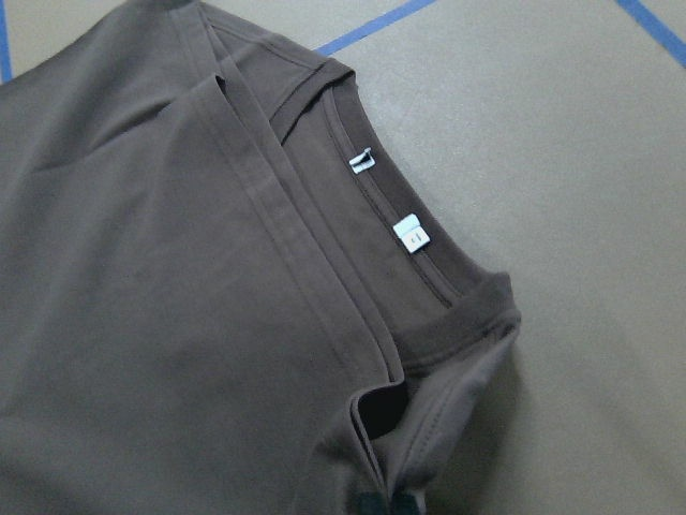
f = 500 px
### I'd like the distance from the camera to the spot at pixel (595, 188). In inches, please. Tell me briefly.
The depth of the spot at pixel (595, 188) is 9.5 inches.

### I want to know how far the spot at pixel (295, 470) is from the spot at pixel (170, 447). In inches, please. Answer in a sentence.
The spot at pixel (170, 447) lies at a distance from the spot at pixel (295, 470) of about 2.4 inches.

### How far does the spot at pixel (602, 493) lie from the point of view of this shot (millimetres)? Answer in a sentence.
The estimated depth of the spot at pixel (602, 493) from the camera is 192 millimetres.

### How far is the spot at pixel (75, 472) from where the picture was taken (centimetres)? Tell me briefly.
The depth of the spot at pixel (75, 472) is 22.8 centimetres.

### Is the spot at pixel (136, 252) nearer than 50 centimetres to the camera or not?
Yes

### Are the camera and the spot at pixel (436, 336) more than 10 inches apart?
No

